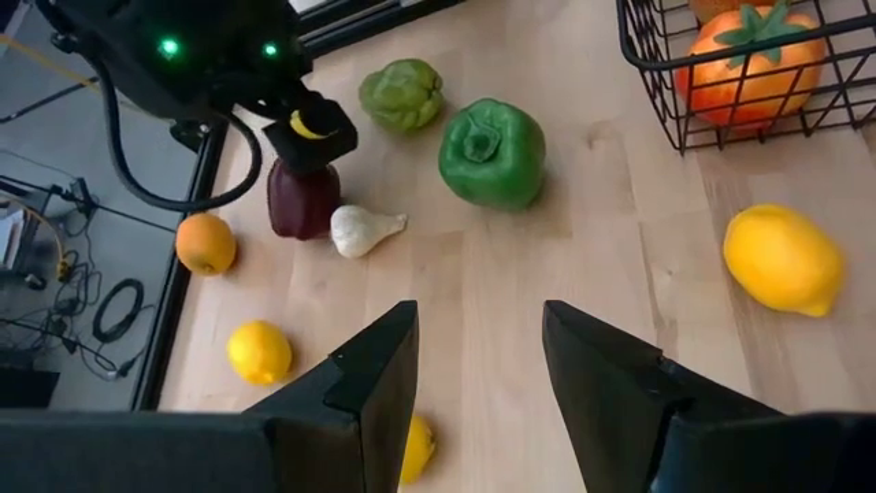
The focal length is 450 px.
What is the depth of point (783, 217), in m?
0.251
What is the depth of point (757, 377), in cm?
26.4
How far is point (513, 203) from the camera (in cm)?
33.6
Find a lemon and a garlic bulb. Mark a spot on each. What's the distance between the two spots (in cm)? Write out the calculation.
Lemon: pixel (783, 258), depth ≈ 24.0 cm
Garlic bulb: pixel (360, 226), depth ≈ 39.3 cm
Gap across the image ≈ 26.0 cm
Depth gap = 39.3 - 24.0 = 15.3 cm
Distance = √(gap across the image² + depth gap²) = √(26.0² + 15.3²) = 30.2 cm
